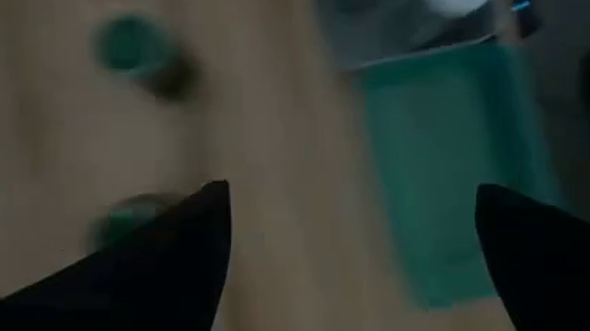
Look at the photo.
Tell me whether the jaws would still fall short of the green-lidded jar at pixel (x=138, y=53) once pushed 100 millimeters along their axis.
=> yes
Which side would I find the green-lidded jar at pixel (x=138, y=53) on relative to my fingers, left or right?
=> left
